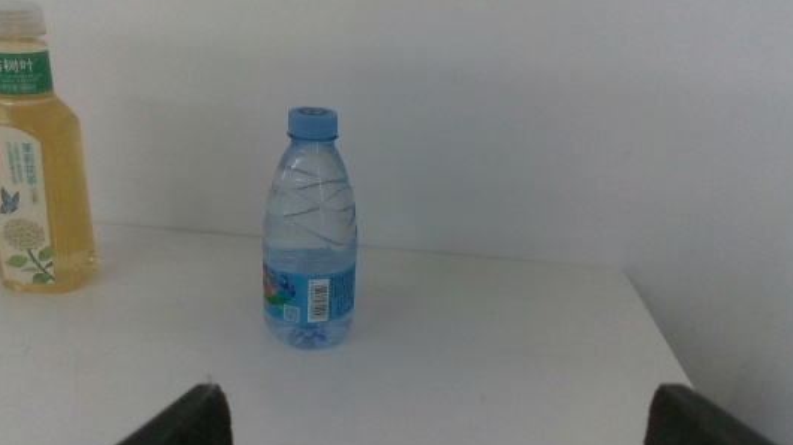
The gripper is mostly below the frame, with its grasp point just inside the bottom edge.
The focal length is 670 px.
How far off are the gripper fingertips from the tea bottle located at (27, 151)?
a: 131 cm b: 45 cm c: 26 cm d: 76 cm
b
